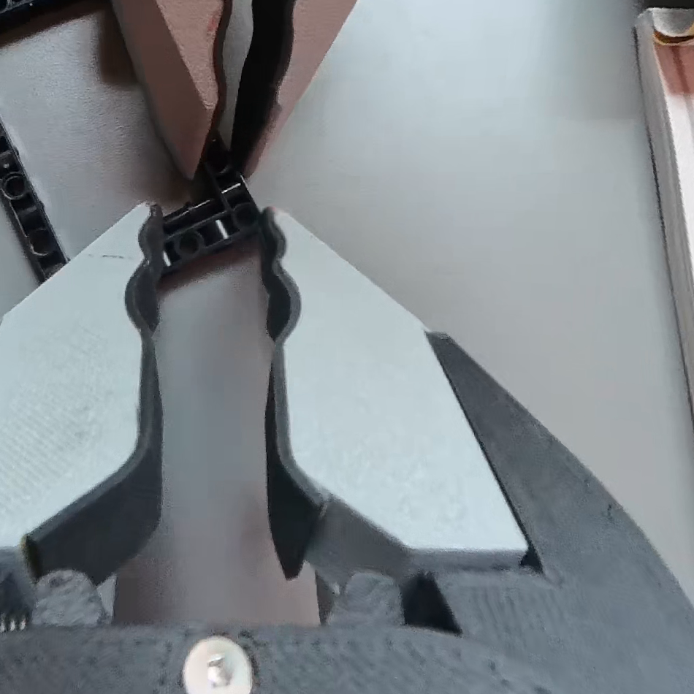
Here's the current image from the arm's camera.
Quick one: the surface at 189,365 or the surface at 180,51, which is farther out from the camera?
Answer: The surface at 189,365.
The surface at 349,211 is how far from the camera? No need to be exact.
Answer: ~16cm.
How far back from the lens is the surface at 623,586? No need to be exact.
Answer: ~7cm.
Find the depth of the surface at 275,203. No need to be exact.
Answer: ~15cm.
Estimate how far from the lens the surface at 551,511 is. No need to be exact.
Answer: ~8cm.
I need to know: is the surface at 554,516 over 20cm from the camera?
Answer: No.
